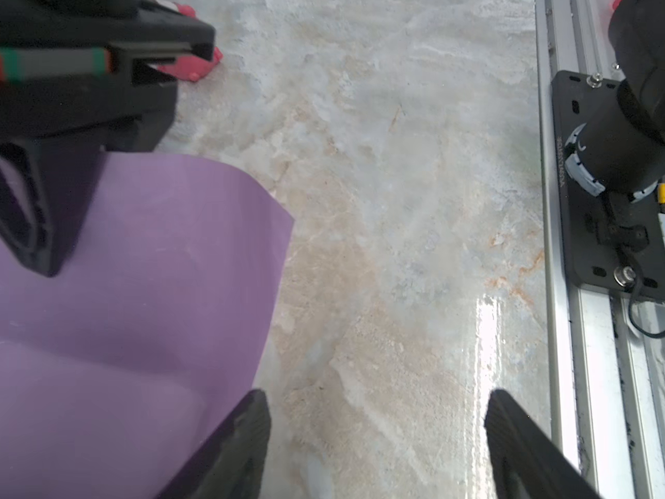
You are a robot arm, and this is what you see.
In an unaltered print of this photo, which half, left or right, should you tell a friend to check for the part of the paper near [66, 384]?
Left.
Does the right half of the photo contain less or more of the black mount plate near [590, 259] than the left half?
More.
When the black mount plate near [590, 259] is dragged toward the photo's centre, which side of it trails, right or left?
Right.
